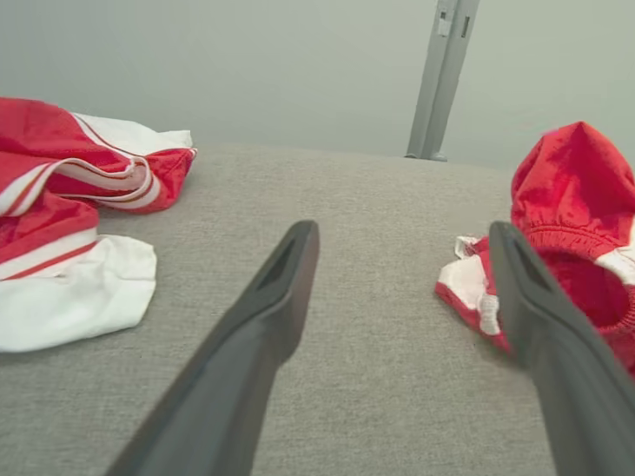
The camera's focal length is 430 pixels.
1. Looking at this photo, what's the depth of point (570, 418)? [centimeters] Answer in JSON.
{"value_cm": 6.2}
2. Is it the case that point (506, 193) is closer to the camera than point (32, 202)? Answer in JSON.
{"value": false}
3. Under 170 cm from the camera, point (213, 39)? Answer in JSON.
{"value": true}
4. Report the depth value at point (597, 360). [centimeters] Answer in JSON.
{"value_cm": 6.4}
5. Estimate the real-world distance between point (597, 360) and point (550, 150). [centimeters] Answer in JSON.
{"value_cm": 22.5}
